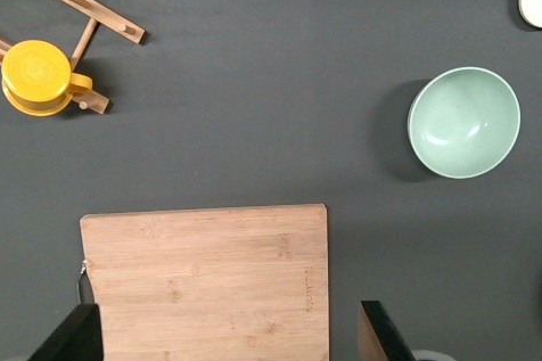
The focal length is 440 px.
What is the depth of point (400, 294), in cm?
62.7
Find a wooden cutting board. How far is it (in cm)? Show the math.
Location: (206, 289)
Edge pixels: (94, 295), (327, 284)
Span in pixels = √((327 − 94)² + (295 − 284)²) = 233 px
Physical span ≈ 32.4 cm
Distance = focal length × physical span / span in pixels = 440 × 32.4 / 233 = 61.2 cm
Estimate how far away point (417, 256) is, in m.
0.62
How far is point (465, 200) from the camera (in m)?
0.60
